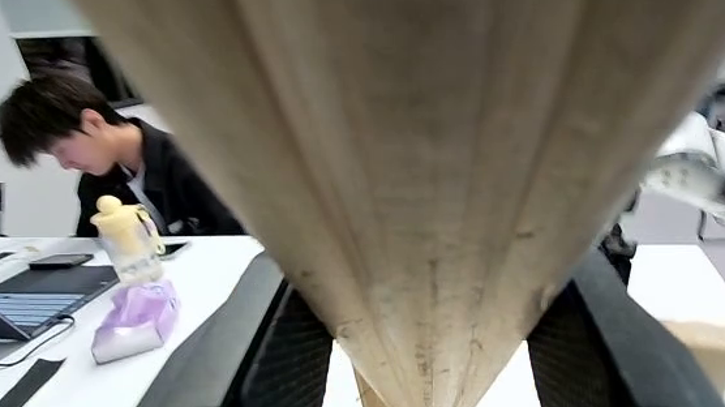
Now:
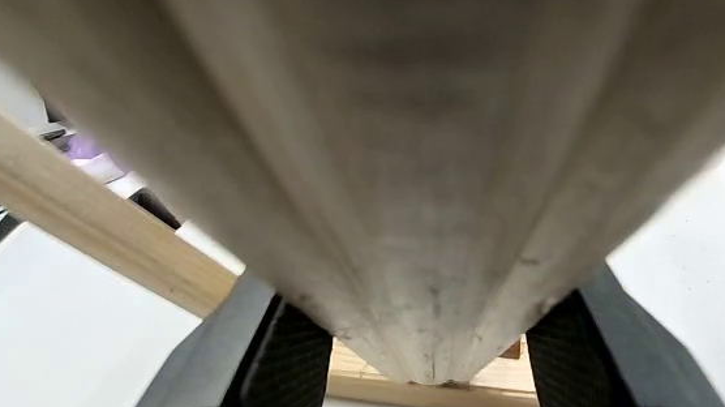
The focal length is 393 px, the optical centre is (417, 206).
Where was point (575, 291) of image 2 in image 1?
on the gripper
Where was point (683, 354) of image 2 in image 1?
on the gripper
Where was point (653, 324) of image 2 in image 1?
on the gripper
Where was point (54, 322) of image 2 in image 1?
out of view
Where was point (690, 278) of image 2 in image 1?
out of view
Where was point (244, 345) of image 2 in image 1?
on the gripper
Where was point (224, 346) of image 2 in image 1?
on the gripper
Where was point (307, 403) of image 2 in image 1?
on the gripper
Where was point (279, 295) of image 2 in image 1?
on the gripper
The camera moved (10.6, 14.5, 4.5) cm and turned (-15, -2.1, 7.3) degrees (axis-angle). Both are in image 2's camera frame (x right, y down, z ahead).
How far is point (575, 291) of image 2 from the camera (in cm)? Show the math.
In image 1: it moves with the camera, so can't triangulate
Depth ~ 6.7 cm
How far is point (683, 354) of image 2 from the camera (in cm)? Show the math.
In image 1: it moves with the camera, so can't triangulate
Depth ~ 5.7 cm
